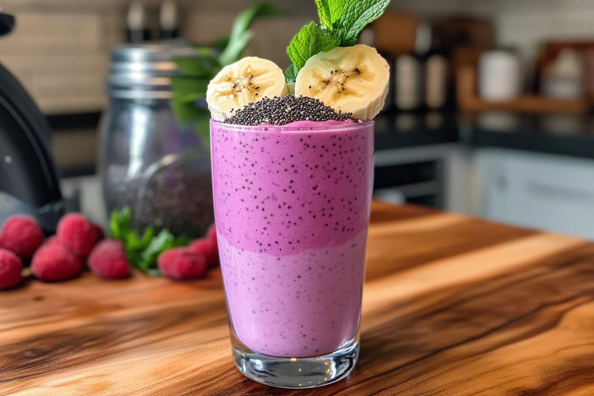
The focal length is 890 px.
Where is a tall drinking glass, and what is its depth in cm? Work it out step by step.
Pixel: (293, 246)
Opposite edges: (291, 125), (295, 386)
Size in pixels = sqrt((295 - 291)^2 + (386 - 125)^2) = 261 px
Physical size ≈ 14.5 cm
Depth = focal length * physical size / size in pixels = 890 * 14.5 / 261 = 49.4 cm
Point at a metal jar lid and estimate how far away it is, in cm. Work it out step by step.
Pixel: (145, 69)
Opposite edges: (107, 84), (193, 48)
Size in pixels = sqrt((193 - 107)^2 + (84 - 48)^2) = 93 px
Physical size ≈ 7.2 cm
Depth = focal length * physical size / size in pixels = 890 * 7.2 / 93 = 68.9 cm
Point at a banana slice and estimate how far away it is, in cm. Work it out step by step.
Pixel: (346, 79)
Opposite edges: (298, 74), (388, 85)
Size in pixels = sqrt((388 - 298)^2 + (85 - 74)^2) = 91 px
Physical size ≈ 5.0 cm
Depth = focal length * physical size / size in pixels = 890 * 5.0 / 91 = 48.9 cm
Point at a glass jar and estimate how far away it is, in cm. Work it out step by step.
Pixel: (152, 145)
Opposite edges: (131, 45), (173, 232)
Size in pixels = sqrt((173 - 131)^2 + (232 - 45)^2) = 192 px
Physical size ≈ 15.0 cm
Depth = focal length * physical size / size in pixels = 890 * 15.0 / 192 = 69.5 cm
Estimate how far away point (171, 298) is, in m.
0.60
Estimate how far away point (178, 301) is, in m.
0.60
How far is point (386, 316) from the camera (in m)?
0.58
